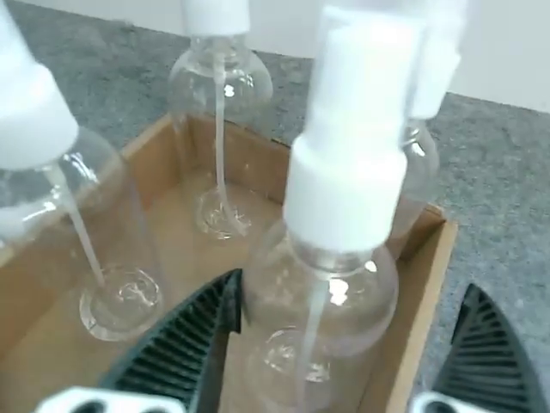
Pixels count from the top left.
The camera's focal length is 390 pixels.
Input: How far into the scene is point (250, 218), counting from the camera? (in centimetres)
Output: approximately 21.1 cm
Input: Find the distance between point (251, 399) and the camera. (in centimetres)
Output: approximately 15.9 cm
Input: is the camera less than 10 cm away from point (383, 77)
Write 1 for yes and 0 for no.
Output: 1
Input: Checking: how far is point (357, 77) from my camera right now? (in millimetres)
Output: approximately 64 mm
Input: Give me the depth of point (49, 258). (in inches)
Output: approximately 4.6 in
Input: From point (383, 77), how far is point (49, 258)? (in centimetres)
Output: approximately 10.8 cm
